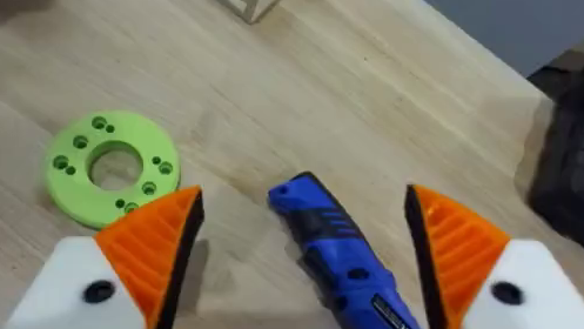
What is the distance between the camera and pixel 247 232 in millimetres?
341

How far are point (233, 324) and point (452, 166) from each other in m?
0.261

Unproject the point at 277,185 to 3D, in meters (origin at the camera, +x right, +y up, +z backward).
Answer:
(-0.012, -0.017, -0.362)

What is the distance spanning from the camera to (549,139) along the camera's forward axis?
0.469 meters

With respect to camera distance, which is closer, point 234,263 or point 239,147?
point 234,263

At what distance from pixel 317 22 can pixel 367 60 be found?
0.062 m

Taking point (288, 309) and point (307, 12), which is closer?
point (288, 309)

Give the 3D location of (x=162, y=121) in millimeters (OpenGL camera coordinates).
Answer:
(-105, 35, -349)

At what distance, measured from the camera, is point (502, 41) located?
1348mm

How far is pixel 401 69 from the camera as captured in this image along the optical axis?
17.64 inches

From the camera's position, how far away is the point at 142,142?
0.317 m

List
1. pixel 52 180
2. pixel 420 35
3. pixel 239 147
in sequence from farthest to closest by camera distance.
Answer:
pixel 420 35 > pixel 239 147 > pixel 52 180

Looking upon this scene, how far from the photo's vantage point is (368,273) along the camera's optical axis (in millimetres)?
317

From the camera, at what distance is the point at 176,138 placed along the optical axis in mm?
348

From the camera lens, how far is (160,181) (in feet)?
1.021

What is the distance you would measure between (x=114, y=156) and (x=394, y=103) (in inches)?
10.40

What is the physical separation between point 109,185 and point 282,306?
0.159 meters

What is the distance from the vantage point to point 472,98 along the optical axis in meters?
0.467

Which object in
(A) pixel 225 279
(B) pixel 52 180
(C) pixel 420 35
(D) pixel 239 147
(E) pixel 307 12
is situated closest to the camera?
(B) pixel 52 180

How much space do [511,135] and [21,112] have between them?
0.462 m

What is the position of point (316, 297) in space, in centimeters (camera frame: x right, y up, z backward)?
(2.0, -10.7, -34.1)

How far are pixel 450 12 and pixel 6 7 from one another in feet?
4.364

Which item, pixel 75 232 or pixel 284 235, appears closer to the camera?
pixel 75 232
